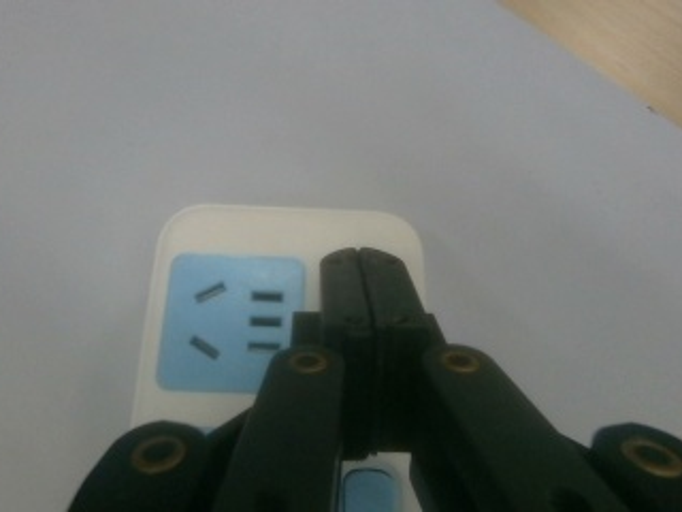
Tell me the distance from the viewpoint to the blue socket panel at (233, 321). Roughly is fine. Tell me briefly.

Roughly 0.12 m.

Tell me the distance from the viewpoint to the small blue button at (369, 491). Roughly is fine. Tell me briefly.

Roughly 0.09 m.

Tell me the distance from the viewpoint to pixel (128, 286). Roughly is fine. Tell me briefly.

Roughly 0.15 m.

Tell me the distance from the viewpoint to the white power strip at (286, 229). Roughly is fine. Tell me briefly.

Roughly 0.13 m.

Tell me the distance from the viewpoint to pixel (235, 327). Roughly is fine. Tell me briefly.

Roughly 0.12 m.

